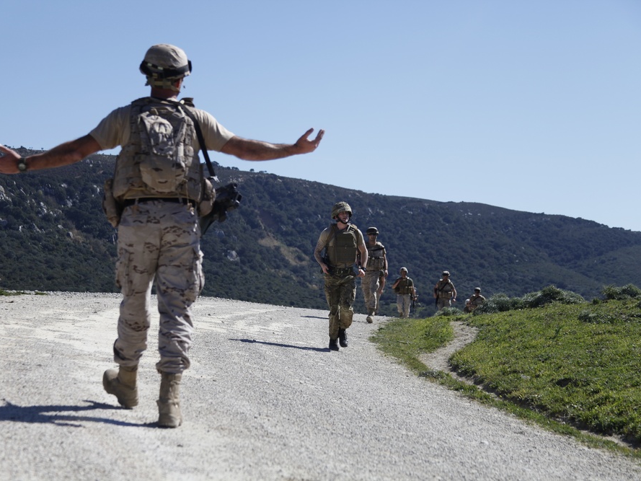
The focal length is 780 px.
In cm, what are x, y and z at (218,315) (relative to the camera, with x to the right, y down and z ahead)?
(-231, 170, 1765)

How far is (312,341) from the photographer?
45.6 feet

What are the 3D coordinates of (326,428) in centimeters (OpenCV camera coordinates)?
(5, 142, 585)

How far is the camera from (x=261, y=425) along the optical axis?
5.50m

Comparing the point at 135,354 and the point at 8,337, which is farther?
the point at 8,337

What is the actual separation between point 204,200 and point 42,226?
7665 centimetres

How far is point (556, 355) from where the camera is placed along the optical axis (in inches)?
434

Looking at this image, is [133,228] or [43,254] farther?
[43,254]

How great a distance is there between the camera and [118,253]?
517 centimetres

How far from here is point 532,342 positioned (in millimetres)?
12462

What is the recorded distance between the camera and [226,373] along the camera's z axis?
26.3 ft

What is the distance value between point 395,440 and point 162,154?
8.76 feet

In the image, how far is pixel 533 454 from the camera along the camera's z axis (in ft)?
20.0

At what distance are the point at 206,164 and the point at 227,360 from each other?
13.7 feet

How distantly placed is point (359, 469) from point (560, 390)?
16.7 feet

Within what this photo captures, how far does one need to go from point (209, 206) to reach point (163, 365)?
114cm

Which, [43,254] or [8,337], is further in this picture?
[43,254]

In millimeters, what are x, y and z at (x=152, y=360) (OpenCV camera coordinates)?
(-1760, 1254, 8156)

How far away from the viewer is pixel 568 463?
5953 mm

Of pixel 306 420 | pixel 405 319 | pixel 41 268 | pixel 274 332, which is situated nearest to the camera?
pixel 306 420

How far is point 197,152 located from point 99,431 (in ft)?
6.44

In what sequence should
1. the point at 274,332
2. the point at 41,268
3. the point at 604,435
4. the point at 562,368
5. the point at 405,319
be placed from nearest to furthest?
the point at 604,435
the point at 562,368
the point at 274,332
the point at 405,319
the point at 41,268

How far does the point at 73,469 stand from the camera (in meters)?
3.72
